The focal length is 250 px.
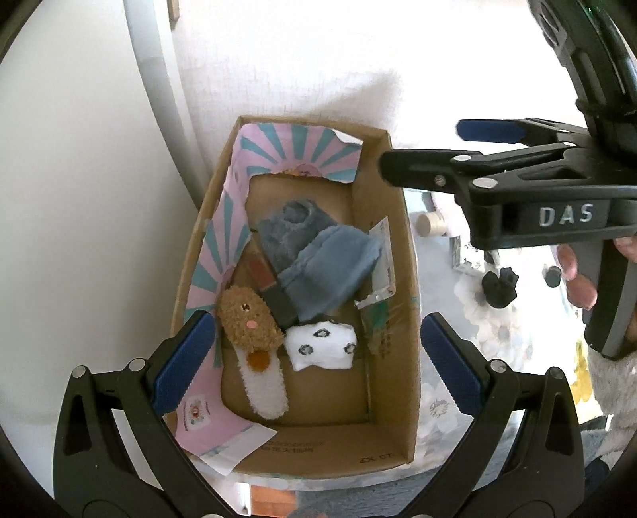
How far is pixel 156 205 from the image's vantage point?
216 millimetres

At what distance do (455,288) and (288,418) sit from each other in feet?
0.930

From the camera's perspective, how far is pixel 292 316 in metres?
0.240

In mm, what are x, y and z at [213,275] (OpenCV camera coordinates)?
(-97, 17, 216)

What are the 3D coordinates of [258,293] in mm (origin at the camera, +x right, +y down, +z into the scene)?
(-64, 40, 260)

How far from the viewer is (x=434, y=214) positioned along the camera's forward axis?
0.327m

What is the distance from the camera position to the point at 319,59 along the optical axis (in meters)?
0.187

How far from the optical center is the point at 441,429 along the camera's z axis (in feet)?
0.761

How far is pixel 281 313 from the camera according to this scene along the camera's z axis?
0.792 feet

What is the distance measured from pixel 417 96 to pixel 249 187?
24.6cm

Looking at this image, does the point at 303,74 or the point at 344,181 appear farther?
the point at 344,181

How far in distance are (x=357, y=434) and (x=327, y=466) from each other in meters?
0.061

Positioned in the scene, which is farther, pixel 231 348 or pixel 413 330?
pixel 231 348

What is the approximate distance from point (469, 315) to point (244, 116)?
1.323 feet

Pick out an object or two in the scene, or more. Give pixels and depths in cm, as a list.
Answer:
- open cardboard box [398,247]: 20.6 cm
- brown plush toy [249,319]: 21.6 cm
- grey pole [159,80]: 15.9 cm
- white spotted sock [321,345]: 22.0 cm
- blue fuzzy cloth [319,255]: 23.0 cm
- black figurine [500,289]: 28.7 cm

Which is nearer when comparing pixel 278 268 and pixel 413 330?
pixel 413 330

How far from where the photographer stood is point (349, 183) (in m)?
0.332

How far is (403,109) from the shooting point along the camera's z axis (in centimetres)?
23.6
